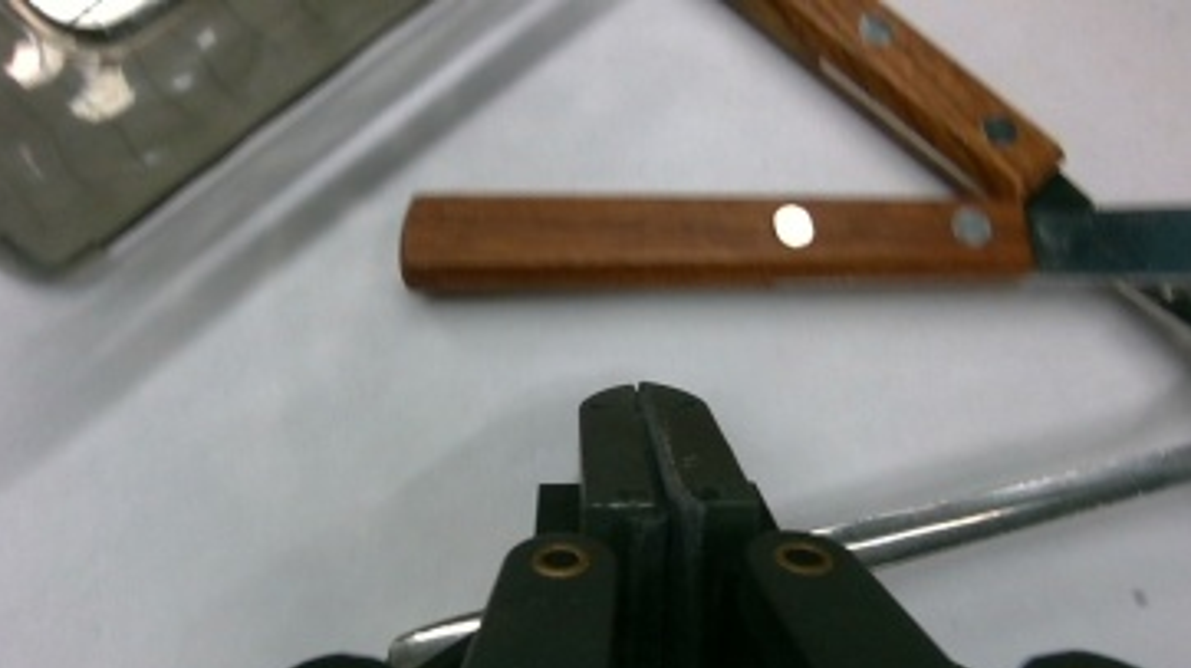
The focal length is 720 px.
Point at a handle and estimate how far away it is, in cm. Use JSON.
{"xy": [485, 241], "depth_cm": 11.4}
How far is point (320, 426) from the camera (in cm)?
11.6
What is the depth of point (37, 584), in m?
0.11
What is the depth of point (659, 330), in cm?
11.9
